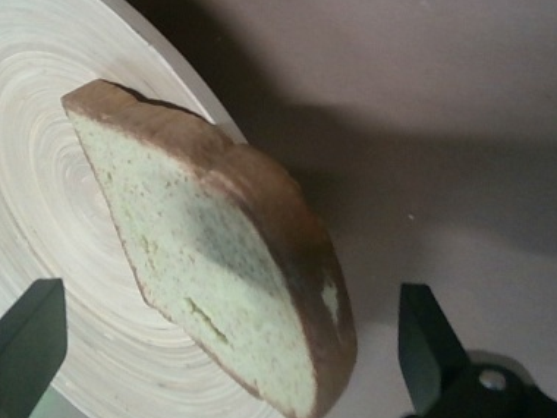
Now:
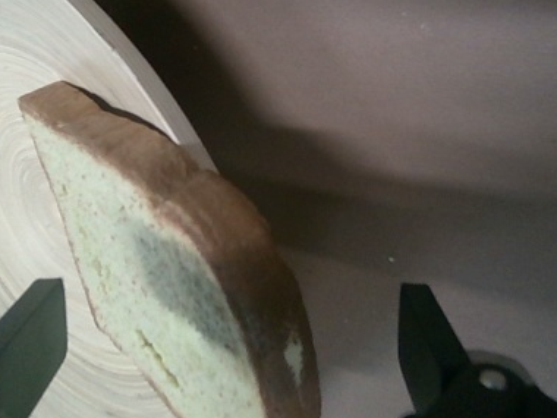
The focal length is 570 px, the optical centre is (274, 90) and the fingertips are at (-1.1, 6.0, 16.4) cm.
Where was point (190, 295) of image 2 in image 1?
[235, 253]
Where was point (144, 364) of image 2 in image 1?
[193, 329]
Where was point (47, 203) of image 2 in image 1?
[90, 194]
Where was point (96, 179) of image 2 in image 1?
[141, 162]
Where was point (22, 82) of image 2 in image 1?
[61, 84]
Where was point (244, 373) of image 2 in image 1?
[287, 315]
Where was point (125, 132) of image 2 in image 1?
[164, 118]
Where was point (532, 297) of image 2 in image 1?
[540, 240]
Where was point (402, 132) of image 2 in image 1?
[411, 100]
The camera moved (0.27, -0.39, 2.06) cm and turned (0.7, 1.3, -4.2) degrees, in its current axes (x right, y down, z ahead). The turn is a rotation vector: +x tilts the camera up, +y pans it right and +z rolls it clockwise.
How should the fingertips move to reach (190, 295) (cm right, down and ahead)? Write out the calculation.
In image 1: (235, 253)
Lens distortion: small
Corrected for the turn = (235, 253) rotated by (-0.7, -1.3, 4.2) degrees = (210, 257)
Parallax in y = 257 - 295 = -38 px
Pixels from centre = 257 - 90 = 167 px
Depth = (focal length * move down - pixels from centre * move ahead) / parallax = (570 * (-0.39) - 167 * 2.06) / (-38) = (-222.3 - 344.02) / (-38) = -566.32 / (-38) = 14.9 cm
Right of the camera = (x - centre x) * depth / focal length = (190 - 274) * 14.9 / 570 = -2.2 cm
Down from the camera = (y - centre y) * depth / focal length = (295 - 90) * 14.9 / 570 = 5.4 cm
Offset = (right, down, depth) - fingertips = (-2.2, 5.4, 14.9) - (-1.1, 6.0, 16.4) = (-1.1, -0.6, -1.5) cm
Between the fingers? yes
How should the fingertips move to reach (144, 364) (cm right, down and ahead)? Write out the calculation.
In image 1: (193, 329)
Lens distortion: small
Corrected for the turn = (193, 329) rotated by (-0.7, -1.3, 4.2) degrees = (162, 331)
Parallax in y = 331 - 364 = -33 px
Pixels from centre = 331 - 90 = 241 px
Depth = (focal length * move down - pixels from centre * move ahead) / parallax = (570 * (-0.39) - 241 * 2.06) / (-33) = (-222.3 - 496.46) / (-33) = -718.76 / (-33) = 21.8 cm
Right of the camera = (x - centre x) * depth / focal length = (144 - 274) * 21.8 / 570 = -5.0 cm
Down from the camera = (y - centre y) * depth / focal length = (364 - 90) * 21.8 / 570 = 10.5 cm
Offset = (right, down, depth) - fingertips = (-5.0, 10.5, 21.8) - (-1.1, 6.0, 16.4) = (-3.9, 4.5, 5.4) cm
Between the fingers? no
